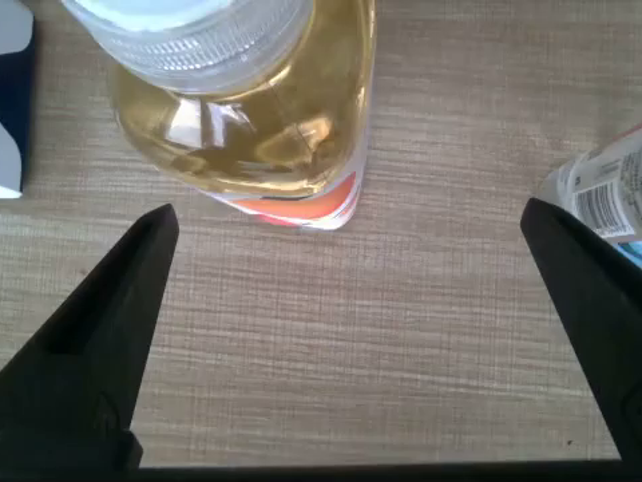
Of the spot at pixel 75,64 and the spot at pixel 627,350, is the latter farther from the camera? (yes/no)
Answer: No
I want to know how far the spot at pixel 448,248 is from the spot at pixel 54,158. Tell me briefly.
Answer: Roughly 240 mm in a straight line.
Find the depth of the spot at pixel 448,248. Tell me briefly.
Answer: Estimated at 244 mm.
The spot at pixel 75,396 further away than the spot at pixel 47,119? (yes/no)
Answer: No
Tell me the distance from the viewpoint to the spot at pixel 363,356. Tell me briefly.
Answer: About 241 mm from the camera.
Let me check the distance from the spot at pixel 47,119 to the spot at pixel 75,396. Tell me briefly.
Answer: Around 254 mm.
